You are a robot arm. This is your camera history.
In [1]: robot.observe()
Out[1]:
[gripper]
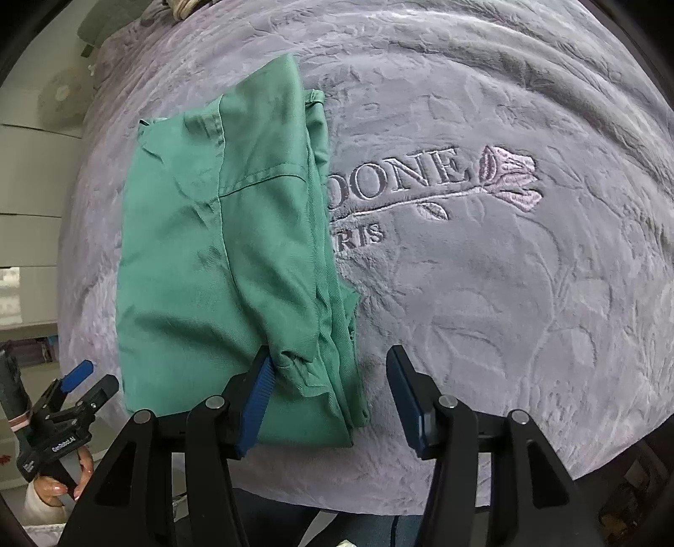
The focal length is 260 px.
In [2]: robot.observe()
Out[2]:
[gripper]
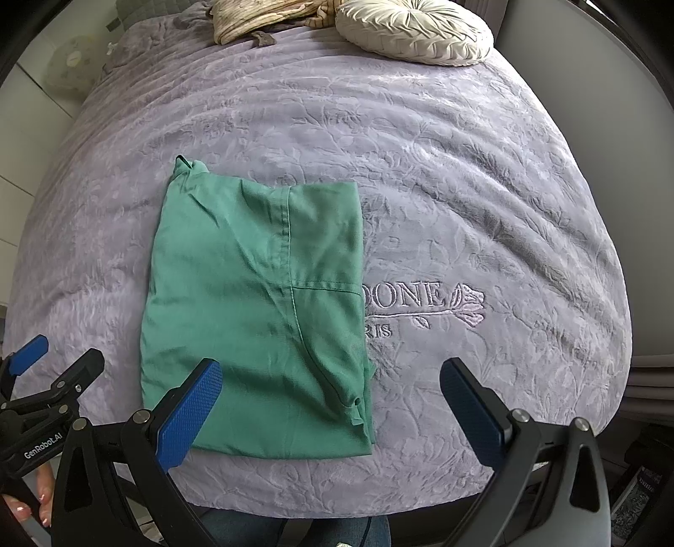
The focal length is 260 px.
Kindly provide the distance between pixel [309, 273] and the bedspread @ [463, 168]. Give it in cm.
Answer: 25.5
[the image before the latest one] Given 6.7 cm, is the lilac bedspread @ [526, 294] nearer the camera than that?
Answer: no
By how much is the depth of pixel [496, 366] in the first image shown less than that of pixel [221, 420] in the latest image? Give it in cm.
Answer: 8.7
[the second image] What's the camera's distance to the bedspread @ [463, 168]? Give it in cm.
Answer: 29.2
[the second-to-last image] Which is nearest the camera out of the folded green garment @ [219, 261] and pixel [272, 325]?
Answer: pixel [272, 325]
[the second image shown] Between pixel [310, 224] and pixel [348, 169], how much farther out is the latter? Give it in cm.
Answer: 4.7
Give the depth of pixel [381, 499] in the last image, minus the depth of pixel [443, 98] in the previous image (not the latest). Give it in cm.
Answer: 5.9
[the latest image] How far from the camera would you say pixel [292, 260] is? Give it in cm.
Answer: 24.5
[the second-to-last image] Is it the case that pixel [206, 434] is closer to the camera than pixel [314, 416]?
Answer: yes
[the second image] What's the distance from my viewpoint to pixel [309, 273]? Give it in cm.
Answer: 23.8
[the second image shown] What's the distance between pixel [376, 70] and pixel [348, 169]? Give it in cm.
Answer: 25.2
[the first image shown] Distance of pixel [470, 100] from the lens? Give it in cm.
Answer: 12.8
